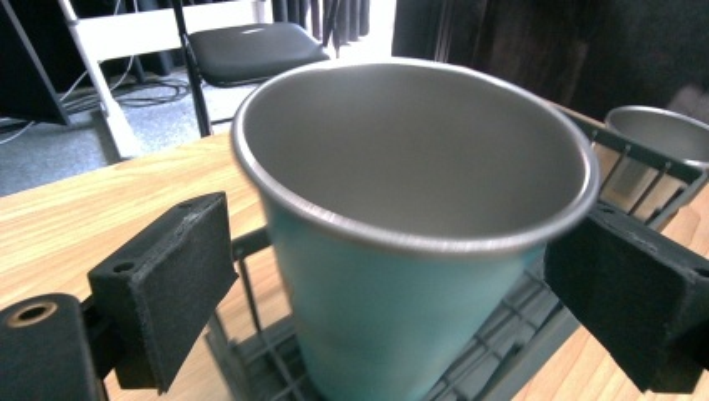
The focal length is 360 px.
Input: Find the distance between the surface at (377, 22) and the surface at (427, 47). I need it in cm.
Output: 113.1
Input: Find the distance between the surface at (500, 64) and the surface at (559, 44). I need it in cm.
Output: 22.5
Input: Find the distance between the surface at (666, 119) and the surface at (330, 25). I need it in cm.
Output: 99.9
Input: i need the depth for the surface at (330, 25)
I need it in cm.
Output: 110.2
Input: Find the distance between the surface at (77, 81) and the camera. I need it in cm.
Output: 156.7
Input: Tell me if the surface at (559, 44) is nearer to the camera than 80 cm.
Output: no
